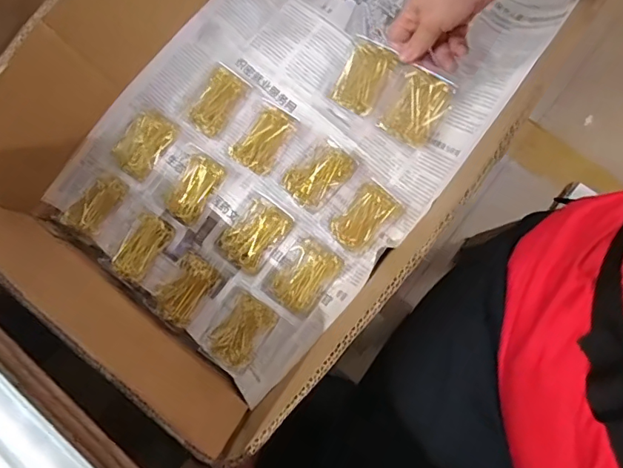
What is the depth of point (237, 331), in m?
0.505
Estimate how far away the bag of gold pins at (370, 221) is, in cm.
52.1
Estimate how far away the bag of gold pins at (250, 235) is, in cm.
52.0
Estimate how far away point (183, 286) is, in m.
0.507
